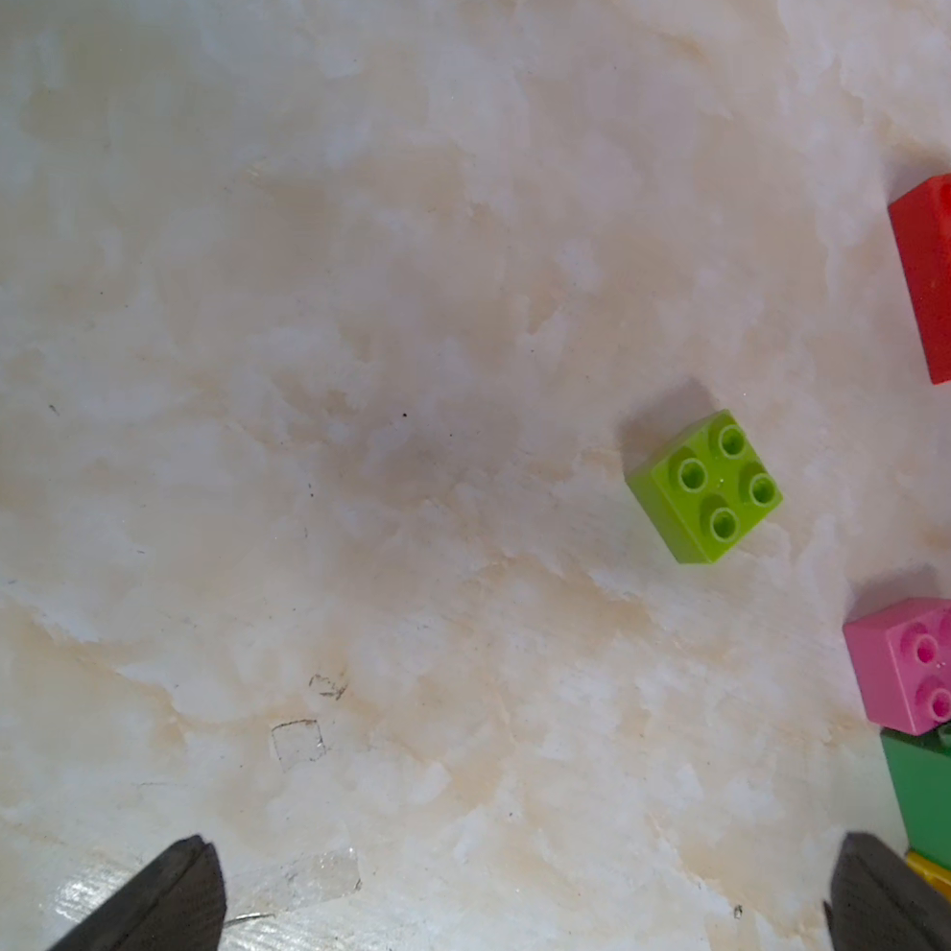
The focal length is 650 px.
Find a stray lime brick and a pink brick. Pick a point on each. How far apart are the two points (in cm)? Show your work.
Stray lime brick: pixel (703, 487), depth ≈ 18.1 cm
Pink brick: pixel (921, 676), depth ≈ 19.9 cm
Difference in the image plane ≈ 9.0 cm
Depth difference = 19.9 − 18.1 = 1.8 cm
Total distance = √(difference in the image plane² + depth difference²) = √(9.0² + 1.8²) = 9.2 cm
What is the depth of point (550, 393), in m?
0.197
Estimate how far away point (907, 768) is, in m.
0.208
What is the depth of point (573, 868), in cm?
18.9
